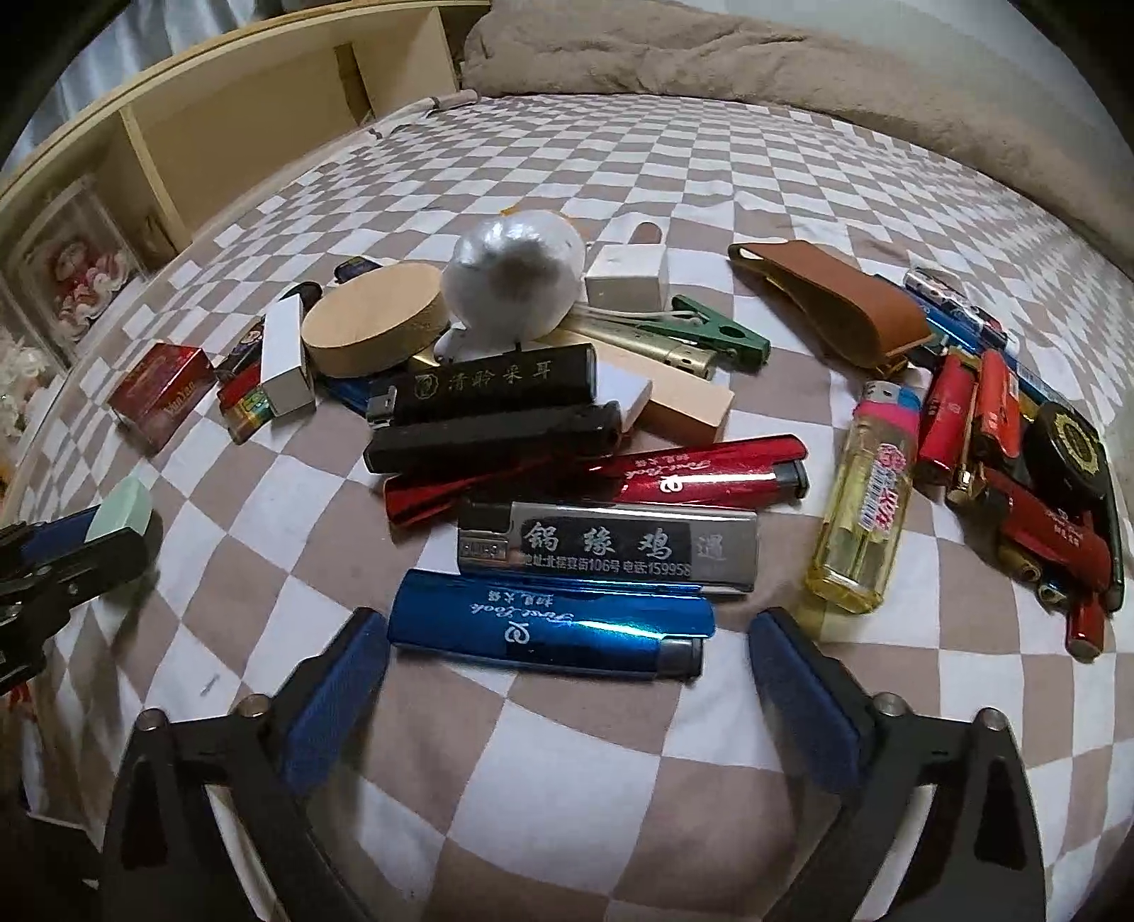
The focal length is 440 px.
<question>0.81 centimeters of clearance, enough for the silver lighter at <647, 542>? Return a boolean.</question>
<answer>false</answer>
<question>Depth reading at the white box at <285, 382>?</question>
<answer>Looks like 13.9 centimeters.</answer>
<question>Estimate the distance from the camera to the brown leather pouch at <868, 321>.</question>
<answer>Approximately 12.1 centimeters.</answer>
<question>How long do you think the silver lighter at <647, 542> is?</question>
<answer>Around 7.7 centimeters long.</answer>
